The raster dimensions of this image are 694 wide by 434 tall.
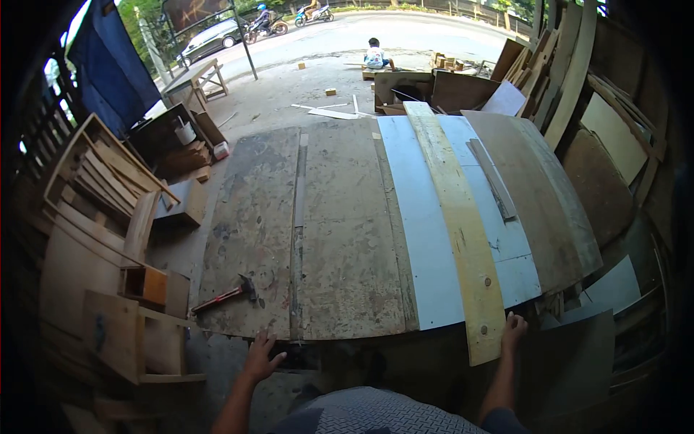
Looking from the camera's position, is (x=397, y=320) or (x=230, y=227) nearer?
(x=397, y=320)

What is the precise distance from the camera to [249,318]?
1.956 feet

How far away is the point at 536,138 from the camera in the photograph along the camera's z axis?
911mm

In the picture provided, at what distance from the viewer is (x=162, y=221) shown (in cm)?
165.0

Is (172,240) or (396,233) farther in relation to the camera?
(172,240)

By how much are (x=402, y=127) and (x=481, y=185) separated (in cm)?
44.5

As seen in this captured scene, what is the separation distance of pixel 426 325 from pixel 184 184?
86.55 inches

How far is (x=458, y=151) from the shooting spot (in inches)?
33.48

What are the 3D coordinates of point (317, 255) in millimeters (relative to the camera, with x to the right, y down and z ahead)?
(-92, 109, 693)

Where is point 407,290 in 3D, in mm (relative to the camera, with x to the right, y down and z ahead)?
(180, 205, 623)

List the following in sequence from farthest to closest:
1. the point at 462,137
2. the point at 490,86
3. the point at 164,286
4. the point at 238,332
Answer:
the point at 490,86, the point at 164,286, the point at 462,137, the point at 238,332

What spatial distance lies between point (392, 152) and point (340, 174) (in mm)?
240

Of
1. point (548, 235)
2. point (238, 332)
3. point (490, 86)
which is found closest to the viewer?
point (238, 332)

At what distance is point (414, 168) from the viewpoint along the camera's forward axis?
2.735 feet

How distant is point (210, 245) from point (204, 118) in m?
1.833

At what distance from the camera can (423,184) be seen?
797 millimetres

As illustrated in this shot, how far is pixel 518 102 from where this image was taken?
1330 millimetres

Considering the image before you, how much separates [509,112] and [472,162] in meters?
1.318

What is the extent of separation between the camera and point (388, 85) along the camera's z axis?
1853 mm

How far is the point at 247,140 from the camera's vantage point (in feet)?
3.302

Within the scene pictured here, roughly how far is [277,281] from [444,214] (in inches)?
23.16

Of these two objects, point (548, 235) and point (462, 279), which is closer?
point (462, 279)

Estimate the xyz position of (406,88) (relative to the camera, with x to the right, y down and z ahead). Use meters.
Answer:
(0.572, -1.264, 1.841)
